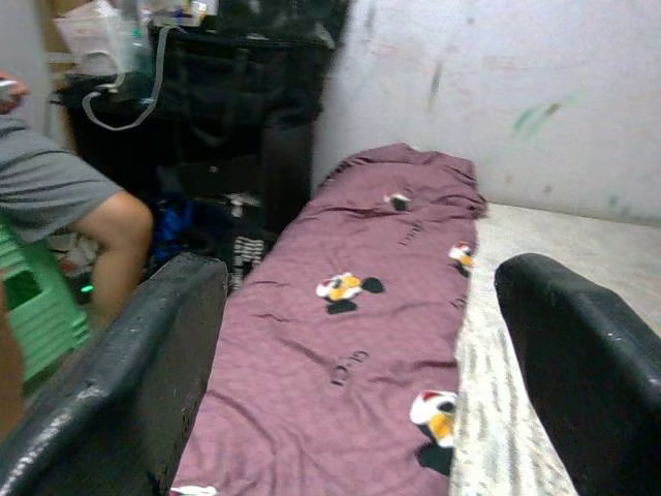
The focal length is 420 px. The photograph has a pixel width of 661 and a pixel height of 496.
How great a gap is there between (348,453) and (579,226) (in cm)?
96.3

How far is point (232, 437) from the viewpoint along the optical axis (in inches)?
20.09

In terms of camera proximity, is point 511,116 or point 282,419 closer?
point 282,419

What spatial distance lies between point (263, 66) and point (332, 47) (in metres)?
0.330

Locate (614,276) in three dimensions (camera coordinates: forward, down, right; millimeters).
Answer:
(908, 73, 620)

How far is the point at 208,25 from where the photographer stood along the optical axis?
53.59 inches

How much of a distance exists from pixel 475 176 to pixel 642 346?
4.219 feet

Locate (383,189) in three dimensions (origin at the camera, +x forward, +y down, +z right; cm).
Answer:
(116.2, -14.7, 15.0)

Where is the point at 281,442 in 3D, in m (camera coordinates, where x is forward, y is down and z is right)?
(0.505, 0.241, -0.058)

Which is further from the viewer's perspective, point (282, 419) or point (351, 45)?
point (351, 45)

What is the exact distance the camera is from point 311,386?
590 millimetres

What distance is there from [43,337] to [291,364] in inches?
29.42

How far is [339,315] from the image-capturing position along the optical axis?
2.420 feet

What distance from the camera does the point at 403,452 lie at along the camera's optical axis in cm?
49.8

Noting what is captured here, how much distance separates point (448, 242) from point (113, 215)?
0.773m

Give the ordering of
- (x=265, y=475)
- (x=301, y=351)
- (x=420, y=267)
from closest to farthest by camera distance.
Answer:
(x=265, y=475), (x=301, y=351), (x=420, y=267)

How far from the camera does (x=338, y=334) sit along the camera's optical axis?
69.5cm

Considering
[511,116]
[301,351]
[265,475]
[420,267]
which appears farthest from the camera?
[511,116]

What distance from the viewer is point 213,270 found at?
0.303ft

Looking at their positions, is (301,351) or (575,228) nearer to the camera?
(301,351)

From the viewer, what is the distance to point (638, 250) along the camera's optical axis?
1.021 meters

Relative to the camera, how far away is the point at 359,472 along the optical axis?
0.470m

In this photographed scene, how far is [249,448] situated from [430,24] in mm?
1166
